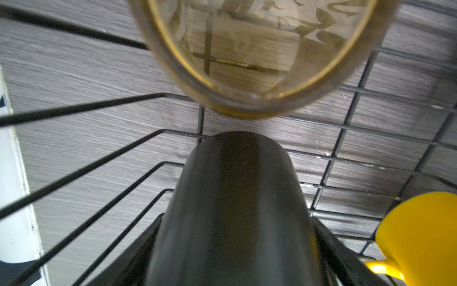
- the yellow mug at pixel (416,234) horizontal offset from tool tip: 15 cm to the right.
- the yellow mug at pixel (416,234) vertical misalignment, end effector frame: 4 cm down.
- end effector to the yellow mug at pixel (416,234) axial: 2 cm.
